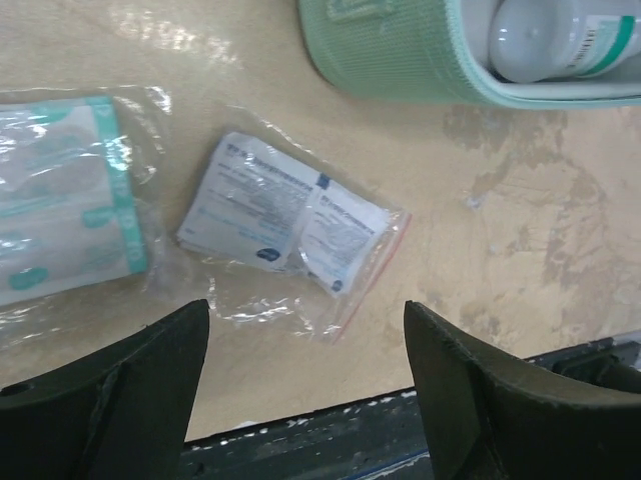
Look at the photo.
Query: Left or right of the claw is the teal-striped packet at pixel (61, 209)?
Result: Left.
Query: From the jaws, how far left or right is the white bottle at pixel (561, 40)?
Result: 11.7 cm right.
Query: Estimate depth: the white bottle at pixel (561, 40).
Result: 17.8 cm.
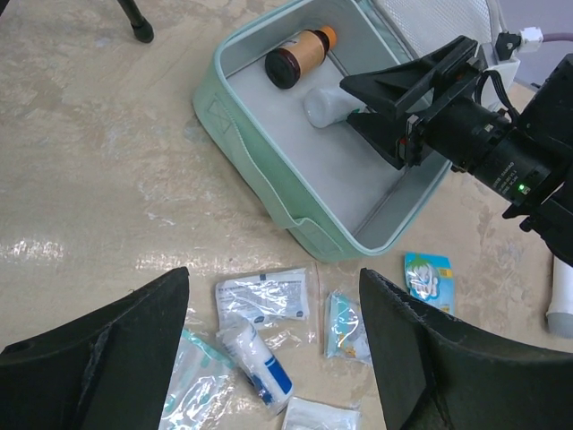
Query: Left or right of the claw is the white bottle?
Result: Right.
Query: Estimate depth: the white bottle.
Result: 39.6 cm.
